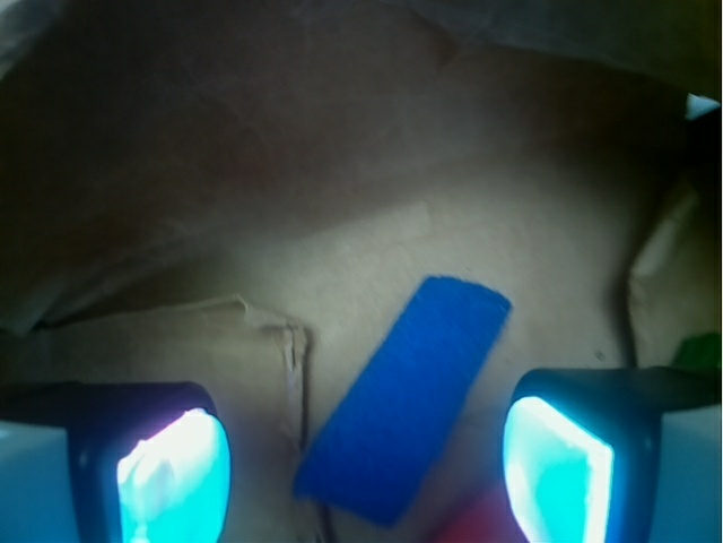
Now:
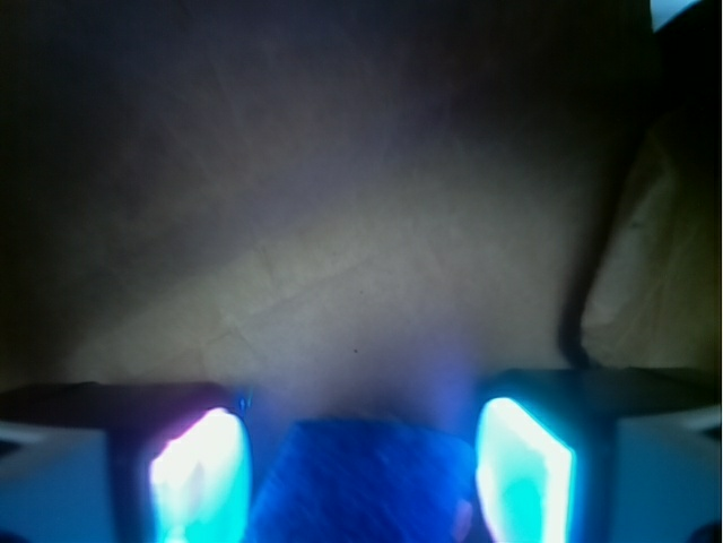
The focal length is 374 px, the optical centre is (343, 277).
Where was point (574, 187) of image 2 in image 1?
[615, 196]
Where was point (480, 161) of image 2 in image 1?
[558, 168]
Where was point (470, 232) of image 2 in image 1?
[542, 210]
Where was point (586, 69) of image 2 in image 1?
[638, 125]
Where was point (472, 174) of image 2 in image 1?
[551, 176]
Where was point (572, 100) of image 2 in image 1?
[625, 142]
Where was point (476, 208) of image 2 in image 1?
[549, 197]
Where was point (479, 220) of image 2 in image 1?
[550, 204]
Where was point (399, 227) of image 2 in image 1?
[499, 198]
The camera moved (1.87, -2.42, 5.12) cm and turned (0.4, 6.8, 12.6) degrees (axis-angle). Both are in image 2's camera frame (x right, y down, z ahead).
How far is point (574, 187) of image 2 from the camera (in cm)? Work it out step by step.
Same point in image 1: (615, 196)
Lens distortion: too large to triangulate
Depth ≈ 7.7 cm
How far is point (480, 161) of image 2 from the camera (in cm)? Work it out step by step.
Same point in image 1: (558, 168)
Lens distortion: too large to triangulate
Depth ≈ 7.7 cm
